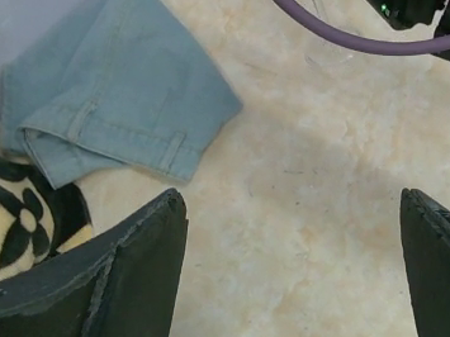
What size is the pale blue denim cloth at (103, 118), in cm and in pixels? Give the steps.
Actual size ≈ 24.5 cm
Opposite edges: (41, 167), (198, 44)
Size in pixels = √((198 − 41)² + (167 − 44)²) = 199 px
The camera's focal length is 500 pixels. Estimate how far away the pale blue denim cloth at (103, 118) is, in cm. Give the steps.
Depth = focal length × actual size ÷ size in pixels = 500 × 24.5 ÷ 199 = 61.6 cm
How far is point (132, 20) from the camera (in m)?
0.647
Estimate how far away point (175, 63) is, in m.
0.638
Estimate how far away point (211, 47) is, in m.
0.676
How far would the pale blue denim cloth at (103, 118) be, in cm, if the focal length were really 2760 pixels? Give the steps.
Depth = focal length × actual size ÷ size in pixels = 2760 × 24.5 ÷ 199 = 339.8 cm
